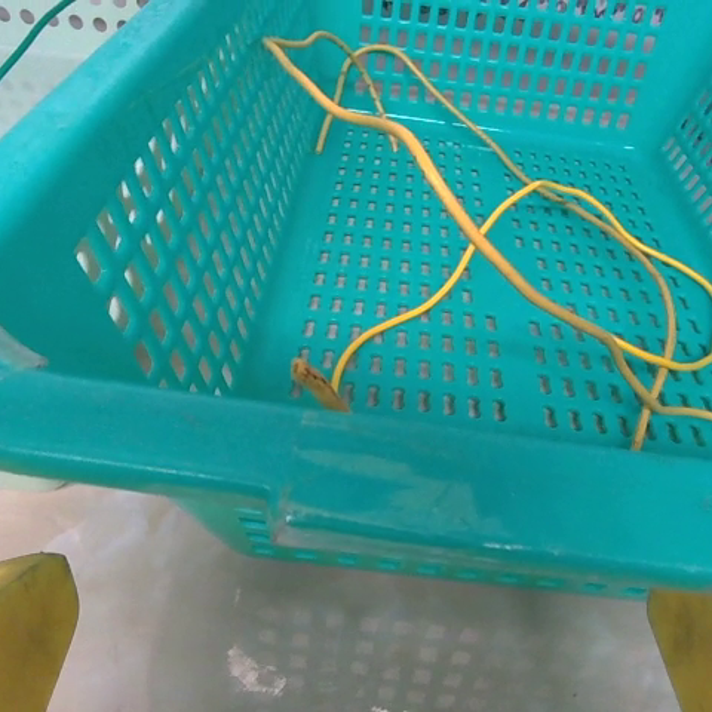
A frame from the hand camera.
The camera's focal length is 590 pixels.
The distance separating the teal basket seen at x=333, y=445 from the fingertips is 0.037 m.
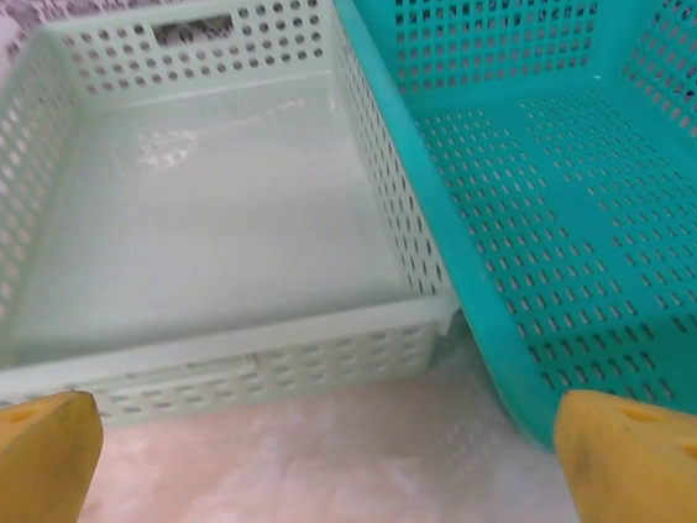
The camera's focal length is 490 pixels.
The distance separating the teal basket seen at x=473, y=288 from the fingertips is 0.087 m.
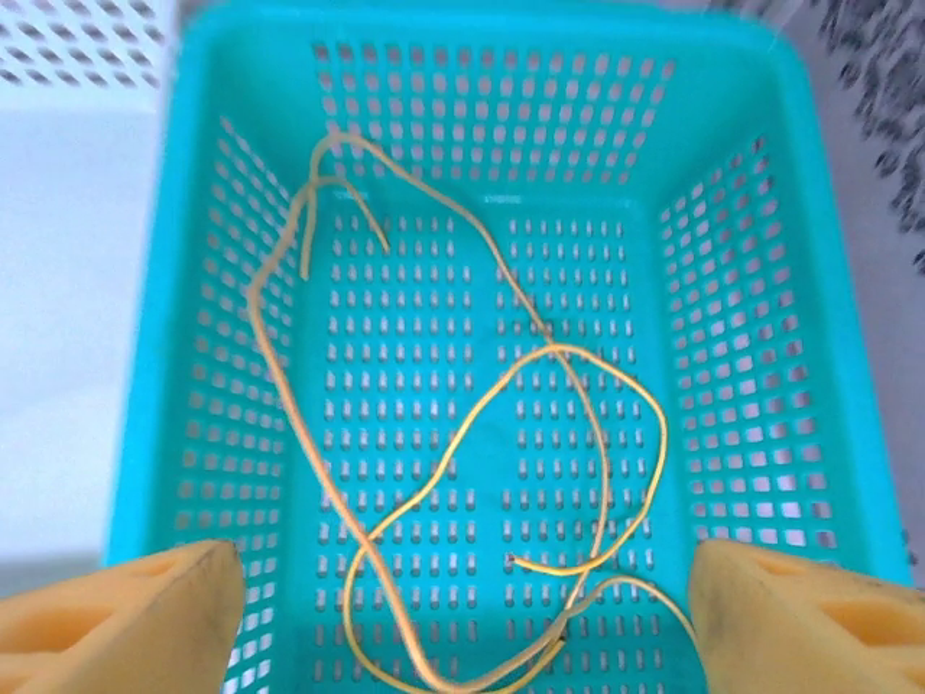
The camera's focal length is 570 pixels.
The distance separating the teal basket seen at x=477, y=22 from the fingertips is 0.228 m.
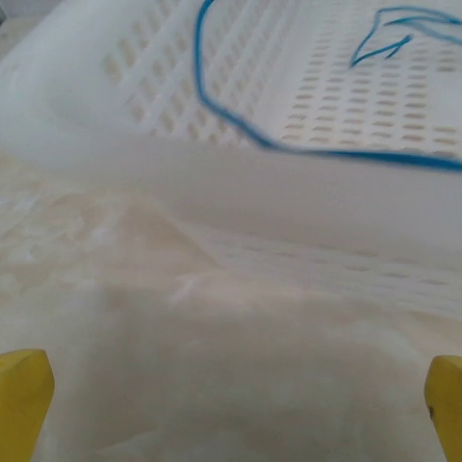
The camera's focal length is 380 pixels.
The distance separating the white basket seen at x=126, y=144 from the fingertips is 0.060 m.
